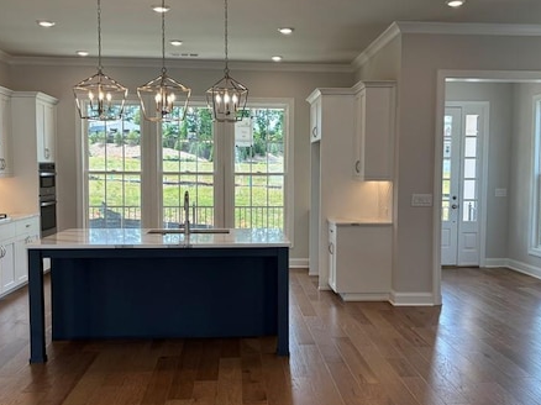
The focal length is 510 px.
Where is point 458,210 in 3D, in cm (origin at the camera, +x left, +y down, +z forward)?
(-277, 12, 741)

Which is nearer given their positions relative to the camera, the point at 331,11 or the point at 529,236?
the point at 331,11

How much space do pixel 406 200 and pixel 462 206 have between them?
255cm

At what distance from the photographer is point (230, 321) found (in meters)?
4.30

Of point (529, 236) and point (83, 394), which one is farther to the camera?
point (529, 236)

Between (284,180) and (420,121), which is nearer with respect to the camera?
(420,121)

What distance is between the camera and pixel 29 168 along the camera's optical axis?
6.35 m

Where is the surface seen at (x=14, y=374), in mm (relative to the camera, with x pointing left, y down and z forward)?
(1779, 1198, 3569)

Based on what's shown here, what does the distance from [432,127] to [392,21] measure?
115 centimetres

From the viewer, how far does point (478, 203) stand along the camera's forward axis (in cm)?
738

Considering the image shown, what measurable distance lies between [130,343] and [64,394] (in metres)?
0.98

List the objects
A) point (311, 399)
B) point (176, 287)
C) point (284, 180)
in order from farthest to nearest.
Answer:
1. point (284, 180)
2. point (176, 287)
3. point (311, 399)

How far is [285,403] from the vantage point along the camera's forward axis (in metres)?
3.10

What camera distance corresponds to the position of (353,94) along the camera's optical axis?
5.89 m

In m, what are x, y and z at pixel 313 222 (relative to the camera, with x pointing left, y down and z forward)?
(-0.59, 0.28, 7.04)

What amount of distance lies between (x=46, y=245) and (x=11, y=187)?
10.2 ft

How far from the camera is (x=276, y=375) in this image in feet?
11.6

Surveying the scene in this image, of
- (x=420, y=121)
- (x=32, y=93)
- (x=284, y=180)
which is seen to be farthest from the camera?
(x=284, y=180)

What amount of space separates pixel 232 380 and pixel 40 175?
4.27 metres

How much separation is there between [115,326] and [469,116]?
5626 millimetres

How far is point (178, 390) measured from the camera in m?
3.30

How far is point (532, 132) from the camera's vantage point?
683cm

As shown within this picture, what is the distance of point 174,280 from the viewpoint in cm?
424
